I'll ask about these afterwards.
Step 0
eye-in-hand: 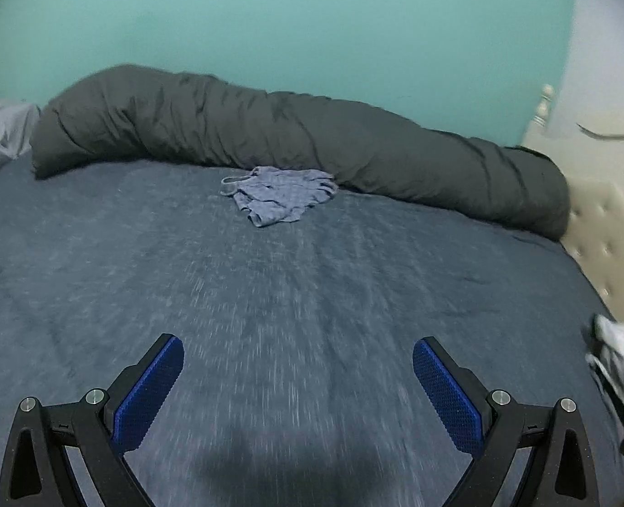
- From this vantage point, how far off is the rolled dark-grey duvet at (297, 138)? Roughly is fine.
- 62 cm
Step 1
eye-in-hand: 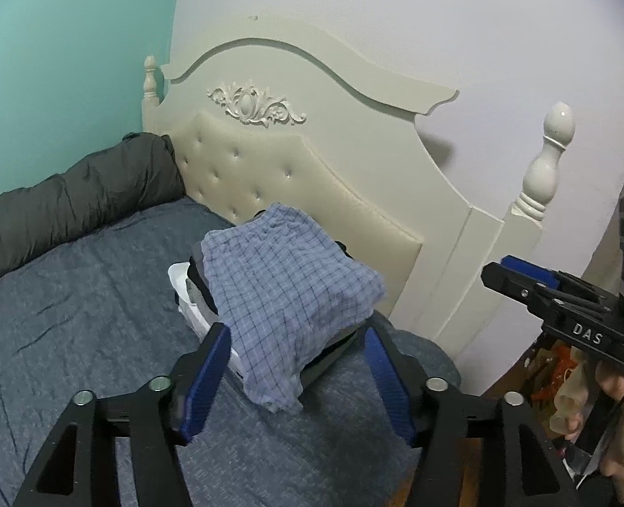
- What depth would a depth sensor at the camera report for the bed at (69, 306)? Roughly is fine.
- 52 cm
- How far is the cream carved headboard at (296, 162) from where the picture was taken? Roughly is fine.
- 62 cm
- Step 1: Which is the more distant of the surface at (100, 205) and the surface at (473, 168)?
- the surface at (100, 205)
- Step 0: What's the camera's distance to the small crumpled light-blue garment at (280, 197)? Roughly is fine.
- 57 cm
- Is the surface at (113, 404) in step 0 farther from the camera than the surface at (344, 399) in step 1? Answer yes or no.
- no
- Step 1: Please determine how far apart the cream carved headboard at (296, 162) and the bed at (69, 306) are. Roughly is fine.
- 71 cm
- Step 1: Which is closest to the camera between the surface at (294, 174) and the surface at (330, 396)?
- the surface at (330, 396)
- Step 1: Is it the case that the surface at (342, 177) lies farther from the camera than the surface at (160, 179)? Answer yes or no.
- no
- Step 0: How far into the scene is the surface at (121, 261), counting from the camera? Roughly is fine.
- 35 cm
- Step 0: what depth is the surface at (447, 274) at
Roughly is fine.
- 51 cm
